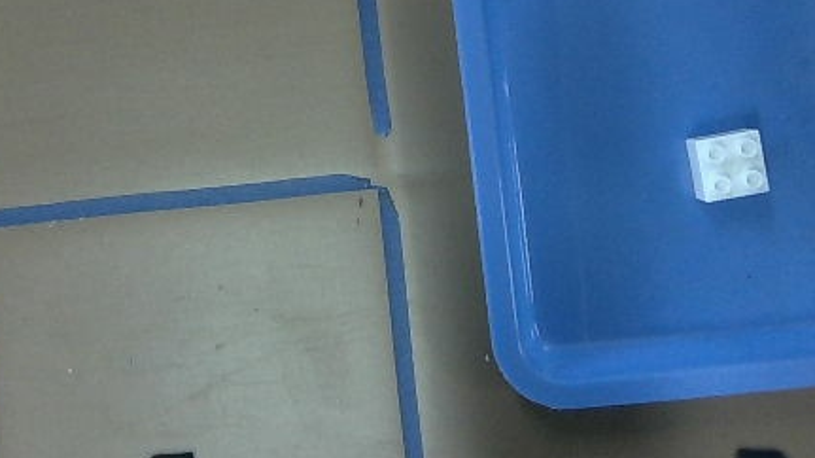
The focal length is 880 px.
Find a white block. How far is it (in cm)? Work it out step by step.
Pixel: (727, 161)
Endpoints: (690, 172), (765, 159)
Size in the image = sqrt((765 - 690)**2 + (172 - 159)**2) = 76 px
Physical size ~ 3.7 cm
Depth = focal length * physical size / size in the image = 880 * 3.7 / 76 = 42.8 cm
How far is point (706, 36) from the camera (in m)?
0.455
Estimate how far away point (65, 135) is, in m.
0.478
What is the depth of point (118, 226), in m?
0.478
